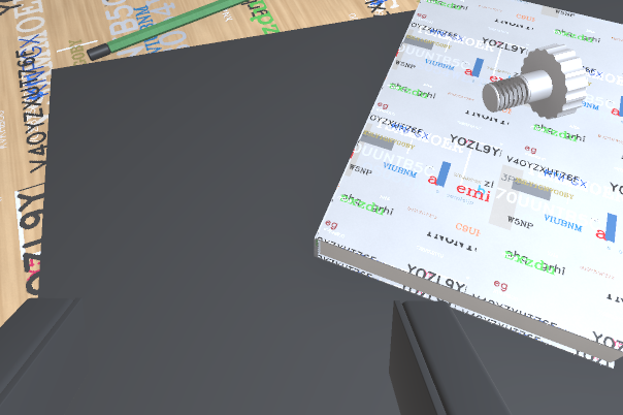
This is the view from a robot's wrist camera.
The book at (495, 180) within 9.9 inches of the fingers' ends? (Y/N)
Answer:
Y
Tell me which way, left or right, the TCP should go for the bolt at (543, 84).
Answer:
Going by the photo, right.
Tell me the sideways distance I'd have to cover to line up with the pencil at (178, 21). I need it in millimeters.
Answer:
Should be 65 millimeters left.
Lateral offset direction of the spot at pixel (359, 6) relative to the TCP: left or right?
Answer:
right
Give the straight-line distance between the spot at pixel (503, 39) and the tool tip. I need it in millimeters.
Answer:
It measures 282 millimeters.
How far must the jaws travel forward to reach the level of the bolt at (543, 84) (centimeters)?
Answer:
17.4 centimeters.
